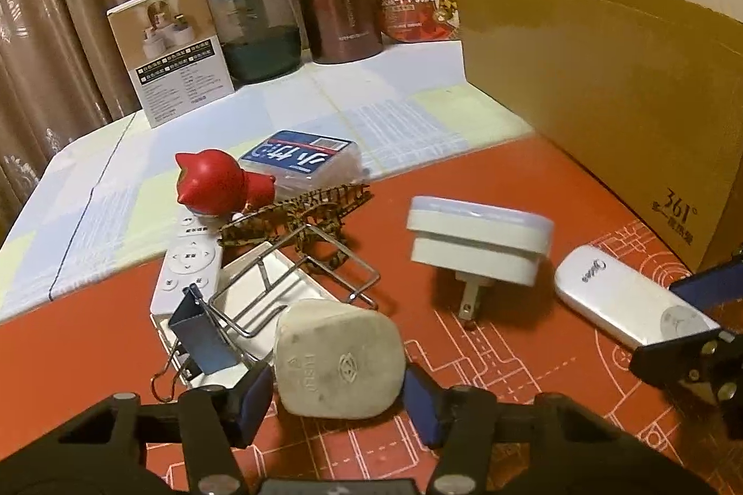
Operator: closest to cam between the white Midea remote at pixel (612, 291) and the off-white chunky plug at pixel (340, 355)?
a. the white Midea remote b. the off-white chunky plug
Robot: b. the off-white chunky plug
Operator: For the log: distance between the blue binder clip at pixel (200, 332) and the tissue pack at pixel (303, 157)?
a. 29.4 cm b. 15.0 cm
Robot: b. 15.0 cm
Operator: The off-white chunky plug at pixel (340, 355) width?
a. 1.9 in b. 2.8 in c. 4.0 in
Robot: a. 1.9 in
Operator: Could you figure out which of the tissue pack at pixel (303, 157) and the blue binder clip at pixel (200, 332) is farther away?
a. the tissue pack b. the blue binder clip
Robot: a. the tissue pack
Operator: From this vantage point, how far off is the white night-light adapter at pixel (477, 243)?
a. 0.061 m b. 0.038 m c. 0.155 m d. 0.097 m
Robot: c. 0.155 m
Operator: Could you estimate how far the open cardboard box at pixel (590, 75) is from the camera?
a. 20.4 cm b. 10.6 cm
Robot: a. 20.4 cm
